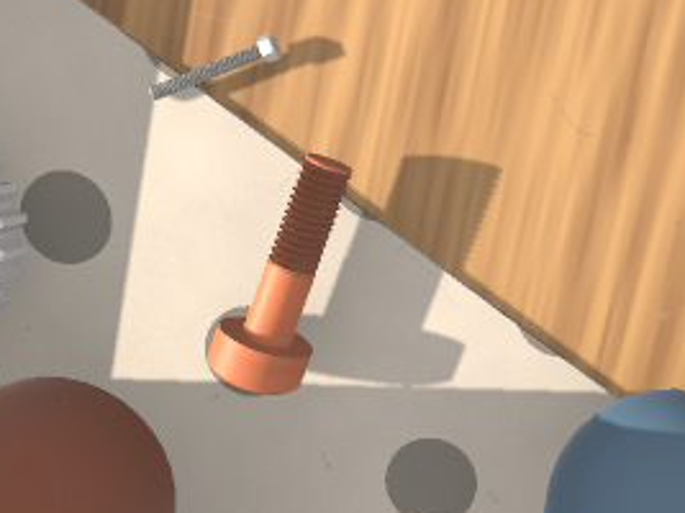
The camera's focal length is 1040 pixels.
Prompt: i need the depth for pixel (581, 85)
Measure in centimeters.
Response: 20.1cm.

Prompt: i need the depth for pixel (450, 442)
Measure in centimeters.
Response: 21.8cm.

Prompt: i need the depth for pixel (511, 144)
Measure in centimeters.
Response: 20.7cm.

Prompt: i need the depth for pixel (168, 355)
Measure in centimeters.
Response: 23.1cm.

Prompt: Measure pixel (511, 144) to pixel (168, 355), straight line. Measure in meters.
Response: 0.085m.

